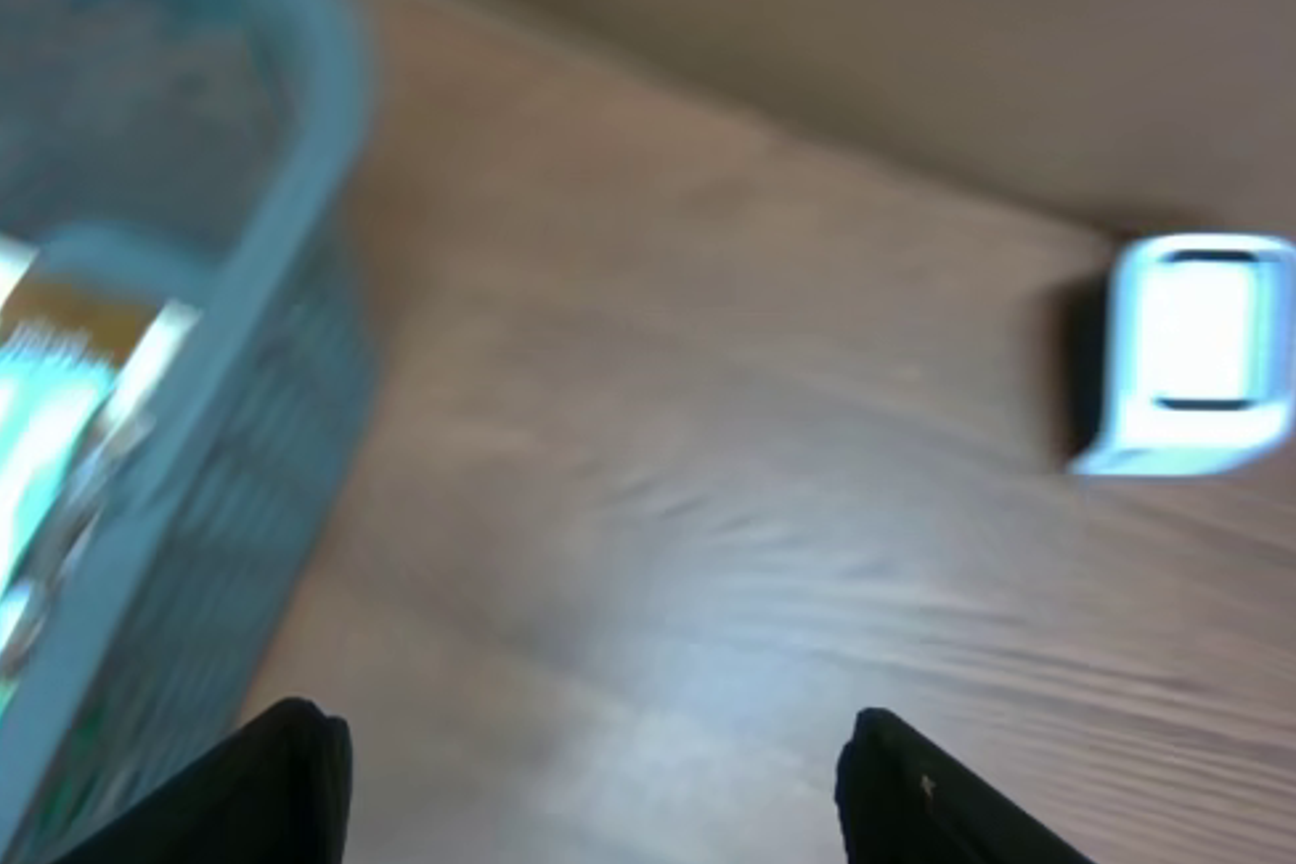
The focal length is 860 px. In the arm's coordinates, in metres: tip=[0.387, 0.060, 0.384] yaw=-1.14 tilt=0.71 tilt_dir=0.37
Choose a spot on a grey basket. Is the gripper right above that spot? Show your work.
Grey basket: pixel (112, 109)
Going straight down, the gripper lands at: (542, 681)
Offset right in the picture ≈ -0.183 m
Offset up in the picture ≈ 0.227 m
Picture right, in the arm's axes = (cos(yaw), sin(yaw)) = (cos(-1.14), sin(-1.14)) = (0.418, -0.909)
Picture up, in the arm's axes = (-sin(yaw), cos(yaw)) = (0.909, 0.418)
Move = offset right × picture right + offset up × picture up = -0.183 × (0.418, -0.909) + 0.227 × (0.909, 0.418) = (0.130, 0.261) m
Target = tip + move = (0.387, 0.060) + (0.130, 0.261) = (0.517, 0.321) m
Distance to move = √(0.130² + 0.261²) = 0.292 m
Lined up (within 0.02 m)? 0.292 ≥ 0.02, so no
